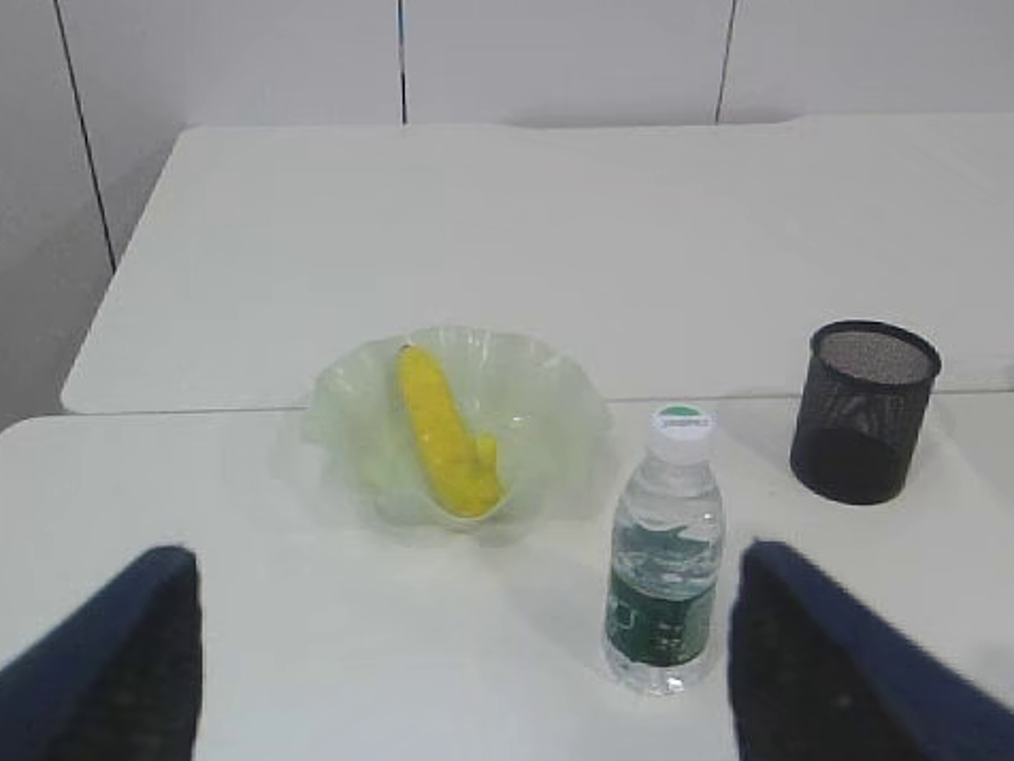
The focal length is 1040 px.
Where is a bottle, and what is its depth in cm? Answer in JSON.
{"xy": [669, 514], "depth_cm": 54.7}
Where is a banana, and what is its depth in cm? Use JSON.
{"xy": [456, 461], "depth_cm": 70.9}
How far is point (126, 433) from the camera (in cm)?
81.7
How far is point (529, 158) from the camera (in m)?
1.259
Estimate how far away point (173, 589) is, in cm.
10.6
